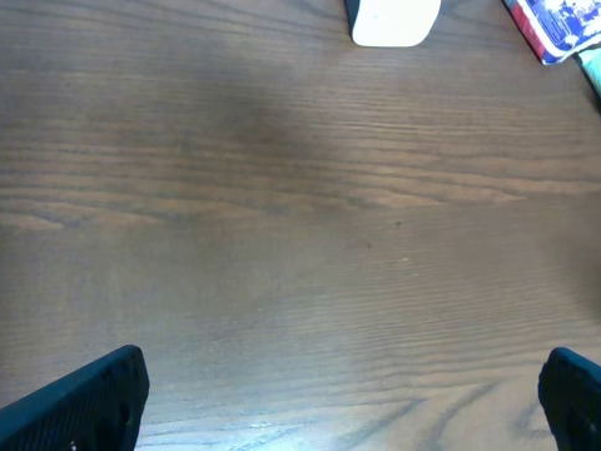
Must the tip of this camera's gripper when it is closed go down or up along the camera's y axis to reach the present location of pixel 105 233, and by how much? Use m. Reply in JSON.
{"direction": "up", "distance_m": 0.027}

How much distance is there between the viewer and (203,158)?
0.380 metres

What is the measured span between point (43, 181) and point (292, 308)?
23.0cm

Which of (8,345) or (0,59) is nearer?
(8,345)

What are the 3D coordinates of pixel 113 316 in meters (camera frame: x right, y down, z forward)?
(-0.146, 0.072, 0.335)

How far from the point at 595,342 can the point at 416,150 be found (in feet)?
0.921

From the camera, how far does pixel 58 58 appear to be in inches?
15.02

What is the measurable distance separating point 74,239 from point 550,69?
1.839 feet

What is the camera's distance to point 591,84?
1.619 feet

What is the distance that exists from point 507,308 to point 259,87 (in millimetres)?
335

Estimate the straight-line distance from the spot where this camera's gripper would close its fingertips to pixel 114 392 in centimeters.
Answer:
4.9

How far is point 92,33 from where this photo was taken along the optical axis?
392mm

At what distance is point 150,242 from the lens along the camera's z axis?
35.4cm

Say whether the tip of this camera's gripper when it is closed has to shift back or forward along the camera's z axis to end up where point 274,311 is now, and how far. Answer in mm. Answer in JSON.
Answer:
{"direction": "forward", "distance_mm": 261}

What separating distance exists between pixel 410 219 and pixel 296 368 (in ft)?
0.585

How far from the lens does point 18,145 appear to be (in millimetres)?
357

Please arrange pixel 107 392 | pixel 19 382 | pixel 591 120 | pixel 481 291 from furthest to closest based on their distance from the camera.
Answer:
pixel 591 120, pixel 481 291, pixel 19 382, pixel 107 392

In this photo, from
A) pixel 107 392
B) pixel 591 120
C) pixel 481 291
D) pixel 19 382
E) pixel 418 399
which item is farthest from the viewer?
pixel 591 120

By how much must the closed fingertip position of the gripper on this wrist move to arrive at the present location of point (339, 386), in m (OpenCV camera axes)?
(0.026, 0.105, 0.254)

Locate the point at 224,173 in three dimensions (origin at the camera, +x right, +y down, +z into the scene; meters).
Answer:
(-0.068, -0.047, 0.380)

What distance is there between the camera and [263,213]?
14.81 inches

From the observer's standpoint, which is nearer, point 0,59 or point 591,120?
point 0,59

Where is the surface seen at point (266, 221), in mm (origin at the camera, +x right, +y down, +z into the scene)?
(-30, -4, 375)

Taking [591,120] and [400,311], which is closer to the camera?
[400,311]

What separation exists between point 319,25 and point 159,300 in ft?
1.059

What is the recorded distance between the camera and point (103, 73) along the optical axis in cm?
38.4

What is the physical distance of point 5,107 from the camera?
1.191ft
